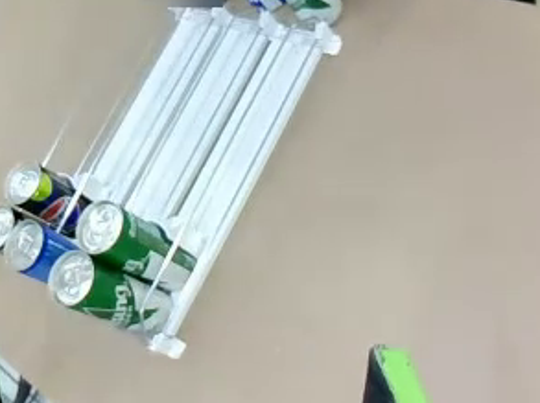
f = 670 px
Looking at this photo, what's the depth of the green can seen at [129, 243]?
58.8 cm
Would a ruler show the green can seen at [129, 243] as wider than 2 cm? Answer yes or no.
yes
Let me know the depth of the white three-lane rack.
75.8 cm
